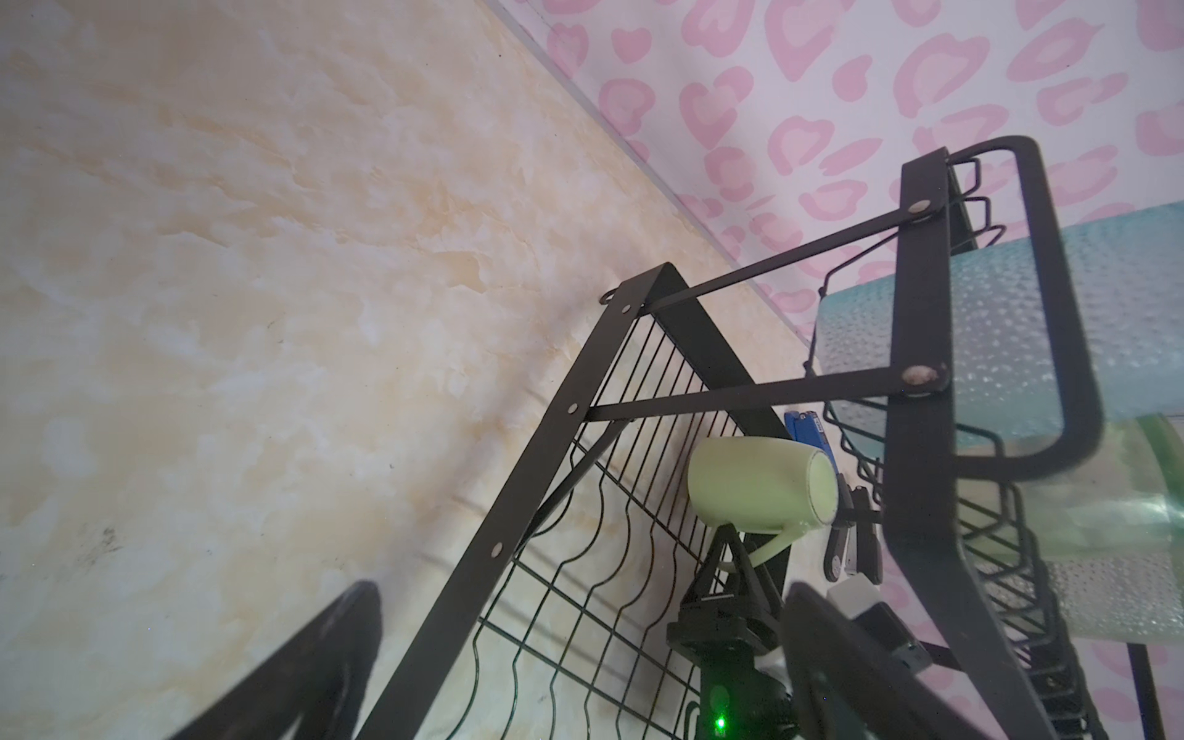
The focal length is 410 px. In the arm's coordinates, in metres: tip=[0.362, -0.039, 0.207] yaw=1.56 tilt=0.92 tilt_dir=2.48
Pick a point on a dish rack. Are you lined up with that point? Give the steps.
Dish rack: at (536, 653)
Where the gripper would land if it went straight down: (360, 525)
Error right in the image ≈ 0.117 m
Error up in the image ≈ -0.087 m
Image right, in the arm's axes = (cos(yaw), sin(yaw)) = (cos(1.56), sin(1.56)) = (0.011, 1.000)
Image up, in the arm's axes = (-sin(yaw), cos(yaw)) = (-1.000, 0.011)
Move = error right · image right + error up · image up = 0.117 · (0.011, 1.000) + (-0.087) · (-1.000, 0.011) = (0.088, 0.116) m
Goal = tip + move = (0.362, -0.039) + (0.088, 0.116) = (0.450, 0.077) m
Distance to move = √(0.088² + 0.116²) = 0.146 m
Lined up (within 0.02 m)? 0.146 ≥ 0.02, so no
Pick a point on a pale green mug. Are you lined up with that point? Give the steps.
Pale green mug: at (762, 484)
Where the gripper would land if it went straight down: (360, 525)
Error right in the image ≈ 0.284 m
Error up in the image ≈ 0.018 m
Image right, in the arm's axes = (cos(yaw), sin(yaw)) = (cos(1.56), sin(1.56)) = (0.011, 1.000)
Image up, in the arm's axes = (-sin(yaw), cos(yaw)) = (-1.000, 0.011)
Move = error right · image right + error up · image up = 0.284 · (0.011, 1.000) + 0.018 · (-1.000, 0.011) = (-0.015, 0.284) m
Goal = tip + move = (0.362, -0.039) + (-0.015, 0.284) = (0.347, 0.245) m
Distance to move = √((-0.015)² + 0.284²) = 0.284 m
Lined up (within 0.02 m)? 0.284 ≥ 0.02, so no
